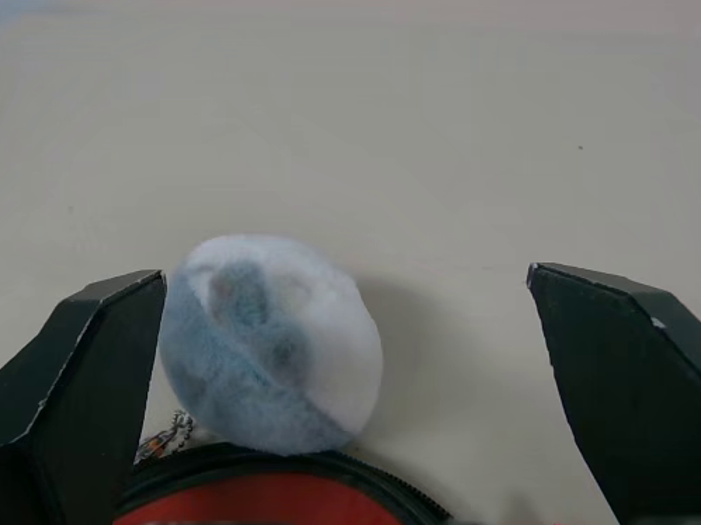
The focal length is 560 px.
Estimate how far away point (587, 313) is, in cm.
8.3
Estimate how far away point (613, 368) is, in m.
0.08
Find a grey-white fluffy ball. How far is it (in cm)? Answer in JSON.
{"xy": [270, 341], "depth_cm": 15.3}
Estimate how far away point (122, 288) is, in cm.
8.5
